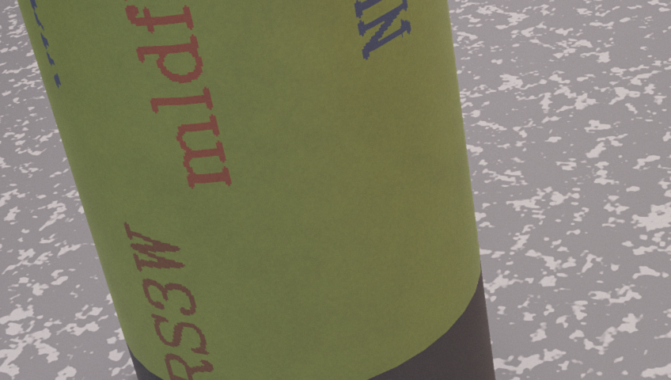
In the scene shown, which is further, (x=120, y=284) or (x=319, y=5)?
(x=120, y=284)

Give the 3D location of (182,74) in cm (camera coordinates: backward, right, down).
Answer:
(-19.7, -2.4, -1.8)

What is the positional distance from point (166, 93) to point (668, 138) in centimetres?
20.6

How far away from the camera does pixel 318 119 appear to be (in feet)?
0.669

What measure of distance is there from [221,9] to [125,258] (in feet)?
0.190

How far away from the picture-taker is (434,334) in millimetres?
237

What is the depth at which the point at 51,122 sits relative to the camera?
442mm

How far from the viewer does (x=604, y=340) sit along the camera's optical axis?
29.2 cm

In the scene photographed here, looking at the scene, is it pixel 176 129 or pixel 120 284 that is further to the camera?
pixel 120 284

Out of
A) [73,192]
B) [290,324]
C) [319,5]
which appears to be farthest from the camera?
[73,192]

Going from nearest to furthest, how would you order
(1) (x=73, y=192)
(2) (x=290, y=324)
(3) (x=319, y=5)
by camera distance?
(3) (x=319, y=5)
(2) (x=290, y=324)
(1) (x=73, y=192)

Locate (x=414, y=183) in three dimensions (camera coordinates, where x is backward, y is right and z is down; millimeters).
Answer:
(-221, 14, -1)

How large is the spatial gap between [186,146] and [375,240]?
38 mm

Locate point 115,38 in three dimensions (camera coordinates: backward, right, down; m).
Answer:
(-0.197, -0.034, -0.024)

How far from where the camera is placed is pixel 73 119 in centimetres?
21.6

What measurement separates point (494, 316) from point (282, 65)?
129 millimetres

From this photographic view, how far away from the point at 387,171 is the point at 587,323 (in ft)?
0.340

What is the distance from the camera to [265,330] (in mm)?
223

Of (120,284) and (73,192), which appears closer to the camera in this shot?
(120,284)

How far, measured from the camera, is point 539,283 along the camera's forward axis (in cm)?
31.5

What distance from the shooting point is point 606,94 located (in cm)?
39.3

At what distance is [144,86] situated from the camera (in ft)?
0.657
